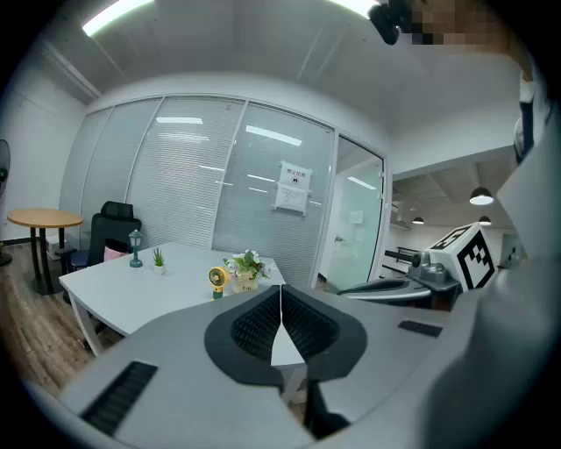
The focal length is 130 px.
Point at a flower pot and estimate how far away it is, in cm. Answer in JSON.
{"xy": [240, 282], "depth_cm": 54.7}
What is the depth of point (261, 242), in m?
1.243
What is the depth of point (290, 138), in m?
1.282
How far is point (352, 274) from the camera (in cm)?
183.7
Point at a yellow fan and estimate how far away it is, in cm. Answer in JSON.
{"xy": [219, 274], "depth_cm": 44.1}
